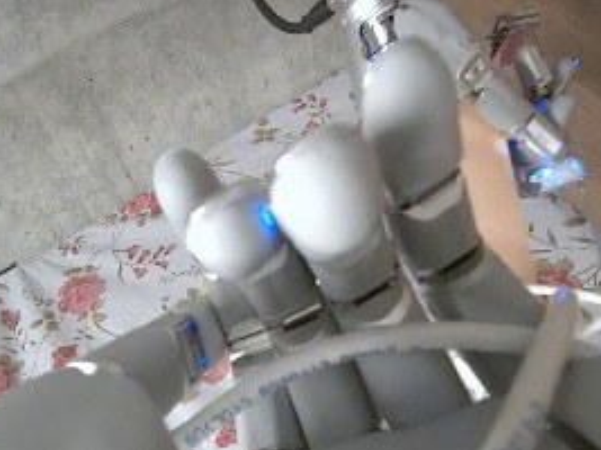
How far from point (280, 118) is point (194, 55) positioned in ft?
0.606

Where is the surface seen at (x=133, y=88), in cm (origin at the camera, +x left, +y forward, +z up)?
(30.4, 91.8, 22.0)

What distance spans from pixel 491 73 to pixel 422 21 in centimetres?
5.0

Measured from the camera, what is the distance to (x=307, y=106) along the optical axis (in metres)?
0.950

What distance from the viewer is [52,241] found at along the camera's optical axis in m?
1.008

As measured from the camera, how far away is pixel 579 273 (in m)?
0.615

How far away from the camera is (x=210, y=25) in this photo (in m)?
0.923

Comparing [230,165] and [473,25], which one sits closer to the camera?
[473,25]

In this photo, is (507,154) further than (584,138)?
No

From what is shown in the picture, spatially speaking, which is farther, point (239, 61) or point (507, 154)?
point (239, 61)

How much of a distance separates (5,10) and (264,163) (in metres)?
0.446

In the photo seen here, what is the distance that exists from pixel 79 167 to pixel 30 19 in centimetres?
25.1

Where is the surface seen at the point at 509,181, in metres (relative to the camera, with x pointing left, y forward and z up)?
(-0.121, 0.317, 0.021)

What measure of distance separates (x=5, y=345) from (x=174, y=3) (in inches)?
22.79

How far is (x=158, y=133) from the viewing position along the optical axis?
990 millimetres

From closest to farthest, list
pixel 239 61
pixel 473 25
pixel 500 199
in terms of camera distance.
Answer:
1. pixel 500 199
2. pixel 473 25
3. pixel 239 61

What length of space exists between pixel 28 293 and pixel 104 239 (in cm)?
15.0

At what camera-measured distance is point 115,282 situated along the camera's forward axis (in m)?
0.761

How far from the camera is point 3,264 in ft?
3.230

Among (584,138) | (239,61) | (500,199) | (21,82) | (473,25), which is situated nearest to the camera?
(500,199)

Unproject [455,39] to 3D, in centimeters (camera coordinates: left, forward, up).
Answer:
(-8.5, 31.2, 9.3)

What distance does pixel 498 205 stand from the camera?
1.024 ft

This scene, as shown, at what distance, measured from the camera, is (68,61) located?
0.843 metres
